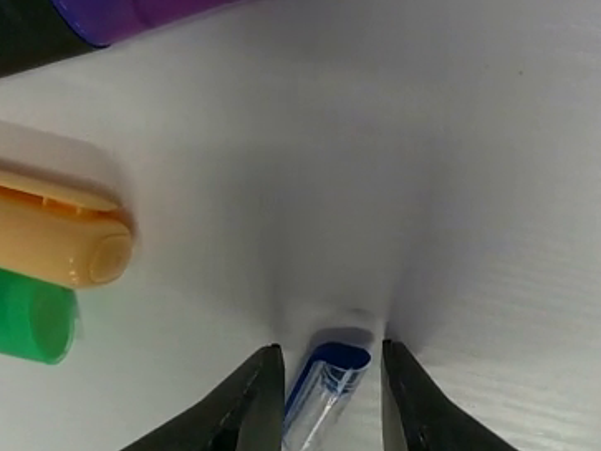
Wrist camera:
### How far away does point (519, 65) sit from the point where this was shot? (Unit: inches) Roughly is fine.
It's 4 inches away.

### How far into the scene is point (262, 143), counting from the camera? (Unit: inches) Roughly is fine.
It's 5 inches away.

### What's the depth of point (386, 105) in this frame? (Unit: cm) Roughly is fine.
Around 12 centimeters.

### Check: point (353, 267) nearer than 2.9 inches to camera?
No.

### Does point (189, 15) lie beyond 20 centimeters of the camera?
No.

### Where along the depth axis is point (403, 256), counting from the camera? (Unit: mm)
135 millimeters, roughly.

